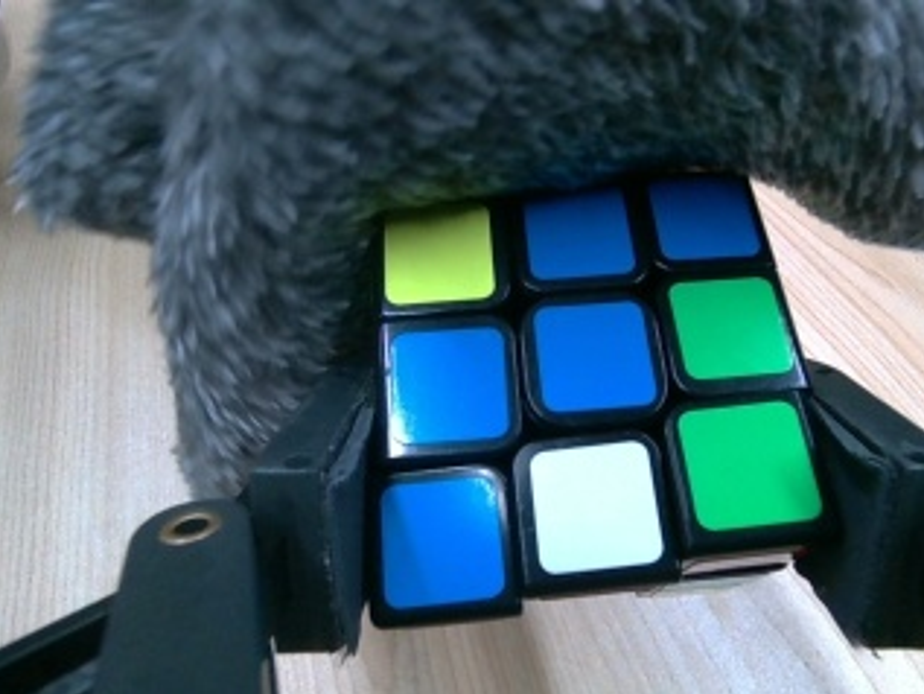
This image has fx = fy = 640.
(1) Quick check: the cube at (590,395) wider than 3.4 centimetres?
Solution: yep
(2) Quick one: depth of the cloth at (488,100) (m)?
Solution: 0.088
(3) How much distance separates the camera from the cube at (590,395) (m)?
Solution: 0.080
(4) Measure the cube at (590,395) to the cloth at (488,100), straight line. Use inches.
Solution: 1.7
